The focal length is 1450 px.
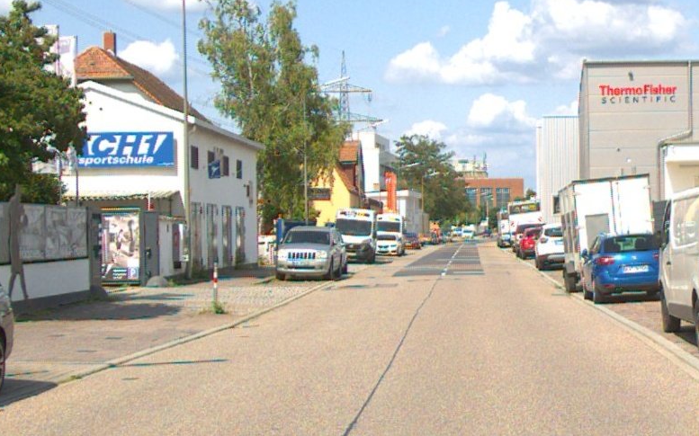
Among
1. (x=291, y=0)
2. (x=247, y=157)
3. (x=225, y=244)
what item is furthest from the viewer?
(x=291, y=0)

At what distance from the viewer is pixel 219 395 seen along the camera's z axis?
46.1 feet

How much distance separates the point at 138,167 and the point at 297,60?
33.7 m

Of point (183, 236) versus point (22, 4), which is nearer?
point (22, 4)

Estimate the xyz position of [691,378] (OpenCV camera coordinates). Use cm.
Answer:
(351, 158, 1466)

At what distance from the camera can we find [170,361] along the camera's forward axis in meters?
18.5

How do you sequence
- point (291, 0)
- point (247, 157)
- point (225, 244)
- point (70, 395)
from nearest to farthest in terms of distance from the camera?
point (70, 395), point (225, 244), point (247, 157), point (291, 0)

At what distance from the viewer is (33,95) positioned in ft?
86.0

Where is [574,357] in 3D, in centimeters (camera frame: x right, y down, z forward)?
(268, 159, 1718)

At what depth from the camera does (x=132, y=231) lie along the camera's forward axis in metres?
40.4

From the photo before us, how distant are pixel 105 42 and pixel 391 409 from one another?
60.9 metres

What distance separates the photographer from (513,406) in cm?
1255

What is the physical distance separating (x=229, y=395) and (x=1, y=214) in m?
14.0

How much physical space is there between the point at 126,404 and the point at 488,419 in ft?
11.9

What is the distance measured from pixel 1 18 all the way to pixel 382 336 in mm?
10641

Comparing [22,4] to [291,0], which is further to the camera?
[291,0]

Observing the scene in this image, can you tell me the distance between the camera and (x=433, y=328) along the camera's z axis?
2284 centimetres

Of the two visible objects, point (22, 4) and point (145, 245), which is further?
point (145, 245)

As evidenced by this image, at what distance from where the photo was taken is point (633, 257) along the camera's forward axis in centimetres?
2970

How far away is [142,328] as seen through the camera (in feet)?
83.6

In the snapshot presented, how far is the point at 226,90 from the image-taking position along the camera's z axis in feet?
222

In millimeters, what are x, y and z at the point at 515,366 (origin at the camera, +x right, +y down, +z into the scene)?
(1863, 1585, 16156)

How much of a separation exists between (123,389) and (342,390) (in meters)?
2.31
